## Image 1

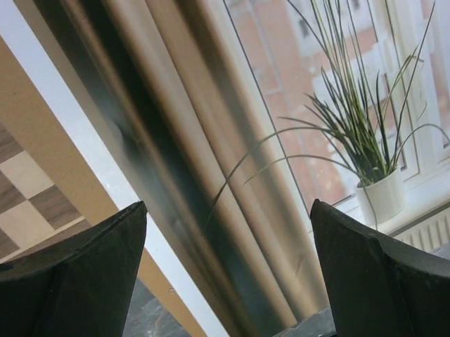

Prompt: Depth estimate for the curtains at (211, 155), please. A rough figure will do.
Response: Approximately 228 mm.

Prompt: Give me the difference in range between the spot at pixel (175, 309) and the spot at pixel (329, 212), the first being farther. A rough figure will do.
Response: Approximately 145 mm.

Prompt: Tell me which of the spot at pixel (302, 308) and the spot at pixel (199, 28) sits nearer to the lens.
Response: The spot at pixel (199, 28).

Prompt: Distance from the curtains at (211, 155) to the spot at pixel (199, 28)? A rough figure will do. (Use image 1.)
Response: Approximately 87 mm.

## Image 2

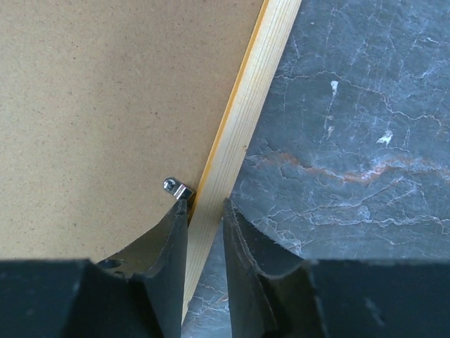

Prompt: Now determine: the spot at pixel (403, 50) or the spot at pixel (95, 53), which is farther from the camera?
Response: The spot at pixel (403, 50).

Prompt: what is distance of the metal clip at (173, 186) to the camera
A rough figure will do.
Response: Approximately 159 mm.

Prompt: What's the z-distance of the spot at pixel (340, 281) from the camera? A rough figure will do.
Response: Approximately 33 mm.

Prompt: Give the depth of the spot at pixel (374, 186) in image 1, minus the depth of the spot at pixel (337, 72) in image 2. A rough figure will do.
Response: 93 mm.

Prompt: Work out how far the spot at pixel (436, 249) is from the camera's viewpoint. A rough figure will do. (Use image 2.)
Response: Approximately 215 mm.

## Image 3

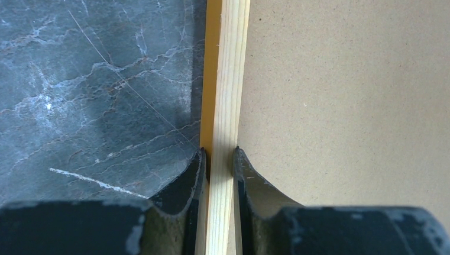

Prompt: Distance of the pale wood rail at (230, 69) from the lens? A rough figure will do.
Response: Approximately 132 mm.

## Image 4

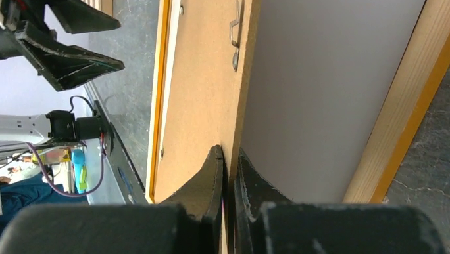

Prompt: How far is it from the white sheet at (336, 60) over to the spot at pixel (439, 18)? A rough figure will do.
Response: Approximately 61 mm.

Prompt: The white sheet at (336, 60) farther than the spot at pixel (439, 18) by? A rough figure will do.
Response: Approximately 50 mm.

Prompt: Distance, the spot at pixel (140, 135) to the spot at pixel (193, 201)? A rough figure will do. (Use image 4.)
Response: Approximately 508 mm.

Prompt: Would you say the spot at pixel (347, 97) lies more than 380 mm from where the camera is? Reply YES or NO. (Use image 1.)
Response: NO.

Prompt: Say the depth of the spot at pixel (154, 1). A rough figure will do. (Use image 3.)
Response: Approximately 120 mm.

